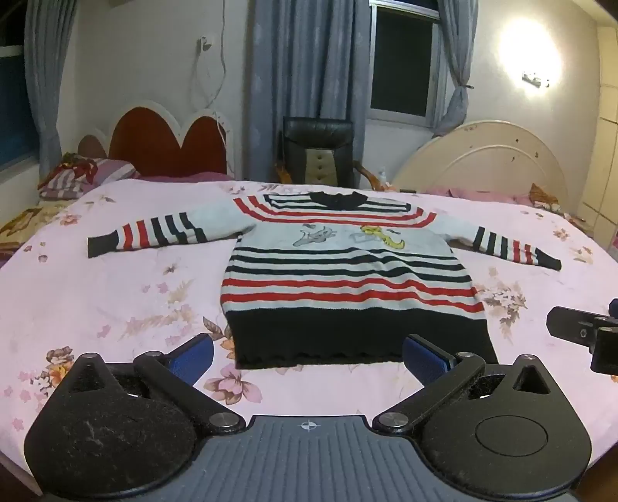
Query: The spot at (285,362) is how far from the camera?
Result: It's roughly 0.33 m from the lens.
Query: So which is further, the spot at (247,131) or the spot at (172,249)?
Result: I'd go with the spot at (247,131).
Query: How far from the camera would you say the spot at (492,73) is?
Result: It's about 1.54 m away.
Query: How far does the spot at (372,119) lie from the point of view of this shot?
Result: Around 1.89 m.
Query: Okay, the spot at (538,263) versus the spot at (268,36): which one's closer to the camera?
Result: The spot at (538,263), by the look of it.
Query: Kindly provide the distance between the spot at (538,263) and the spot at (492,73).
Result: approx 2.00 m
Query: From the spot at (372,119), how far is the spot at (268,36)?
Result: About 0.96 m, straight-line.
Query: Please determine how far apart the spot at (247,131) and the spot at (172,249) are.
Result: The distance is about 1.63 m.
